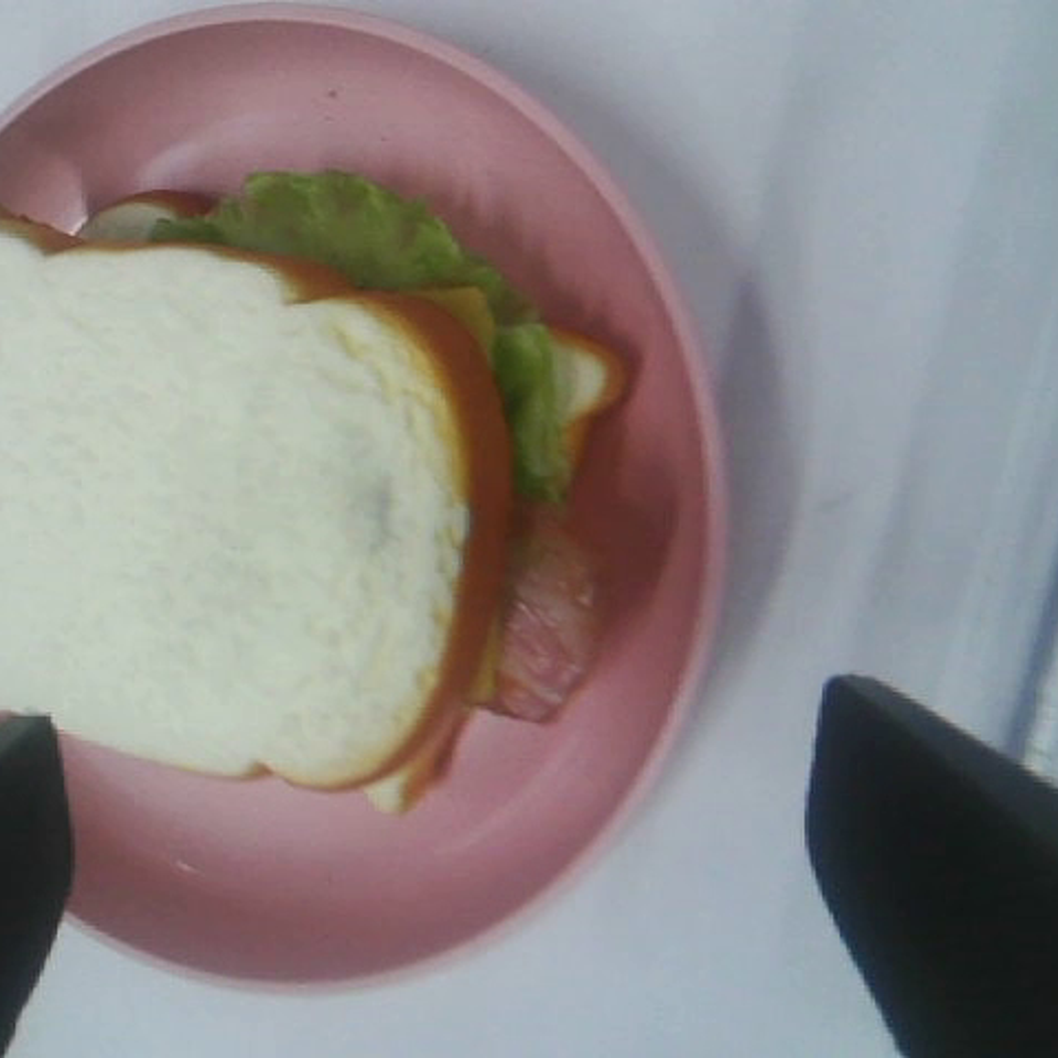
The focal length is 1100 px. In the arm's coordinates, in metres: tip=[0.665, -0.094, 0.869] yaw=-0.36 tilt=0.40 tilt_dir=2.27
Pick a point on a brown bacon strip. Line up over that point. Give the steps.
Brown bacon strip: pixel (538, 631)
Going straight down, the gripper lands at: (576, 577)
Error right in the image ≈ -0.006 m
Error up in the image ≈ -0.010 m
Image right, in the arm's axes = (cos(yaw), sin(yaw)) = (cos(-0.36), sin(-0.36)) = (0.936, -0.352)
Image up, in the arm's axes = (-sin(yaw), cos(yaw)) = (0.352, 0.936)
Move = error right · image right + error up · image up = -0.006 · (0.936, -0.352) + (-0.010) · (0.352, 0.936) = (-0.009, -0.007) m
Goal = tip + move = (0.665, -0.094) + (-0.009, -0.007) = (0.656, -0.101) m
Length of the move = √((-0.009)² + (-0.007)²) = 0.011 m
Lined up already (within 0.02 m)? 0.011 < 0.02, so yes
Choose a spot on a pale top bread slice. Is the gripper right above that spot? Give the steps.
Pale top bread slice: pixel (166, 508)
Going straight down, the gripper lands at: (576, 577)
Error right in the image ≈ -0.074 m
Error up in the image ≈ 0.012 m
Image right, in the arm's axes = (cos(yaw), sin(yaw)) = (cos(-0.36), sin(-0.36)) = (0.936, -0.352)
Image up, in the arm's axes = (-sin(yaw), cos(yaw)) = (0.352, 0.936)
Move = error right · image right + error up · image up = -0.074 · (0.936, -0.352) + 0.012 · (0.352, 0.936) = (-0.065, 0.037) m
Goal = tip + move = (0.665, -0.094) + (-0.065, 0.037) = (0.600, -0.057) m
Length of the move = √((-0.065)² + 0.037²) = 0.075 m
Lined up (within 0.02 m)? 0.075 ≥ 0.02, so no
